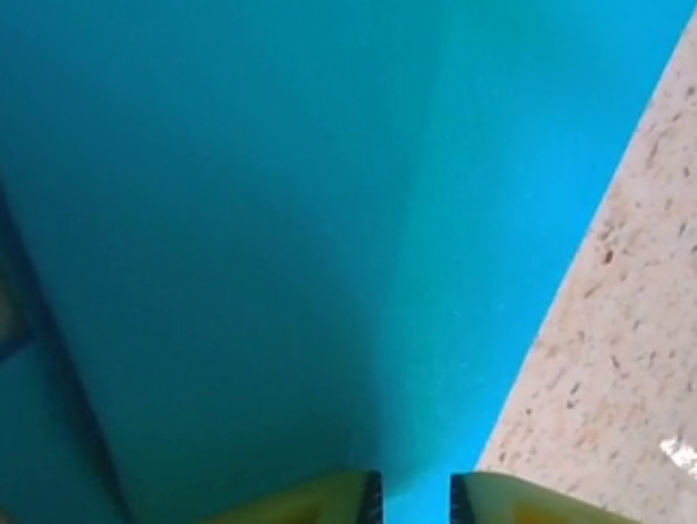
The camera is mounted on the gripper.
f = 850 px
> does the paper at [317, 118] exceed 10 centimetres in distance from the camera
no
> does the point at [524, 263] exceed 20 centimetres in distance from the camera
no
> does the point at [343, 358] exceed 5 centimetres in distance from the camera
yes
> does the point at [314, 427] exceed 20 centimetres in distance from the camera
no
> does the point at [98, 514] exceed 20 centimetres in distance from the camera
no
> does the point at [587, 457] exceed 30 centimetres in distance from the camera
no
